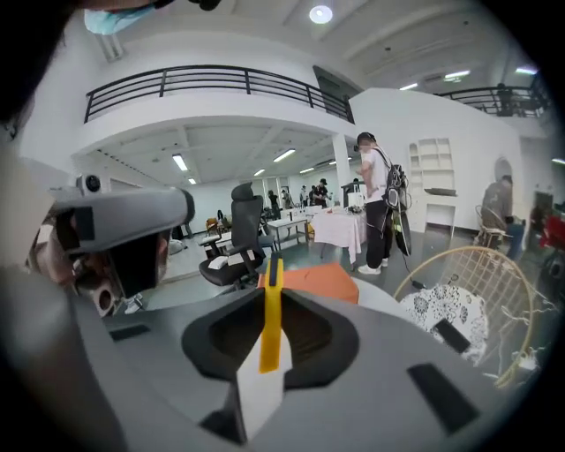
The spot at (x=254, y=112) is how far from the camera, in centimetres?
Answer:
Approximately 180.6 cm.
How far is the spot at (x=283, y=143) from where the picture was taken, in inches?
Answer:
Approximately 145.9 in.
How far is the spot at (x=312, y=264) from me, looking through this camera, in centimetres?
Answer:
Approximately 177.4 cm.
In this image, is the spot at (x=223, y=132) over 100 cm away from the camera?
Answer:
Yes.
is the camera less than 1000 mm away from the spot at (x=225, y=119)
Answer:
No.
